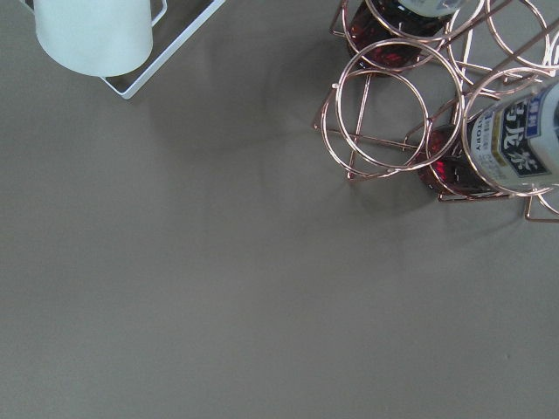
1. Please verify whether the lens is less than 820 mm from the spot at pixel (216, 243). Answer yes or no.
Yes.
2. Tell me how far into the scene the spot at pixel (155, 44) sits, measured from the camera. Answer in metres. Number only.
0.373
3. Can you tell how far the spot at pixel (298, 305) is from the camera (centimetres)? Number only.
37.2
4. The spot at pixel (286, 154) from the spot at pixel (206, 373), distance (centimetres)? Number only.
21.1
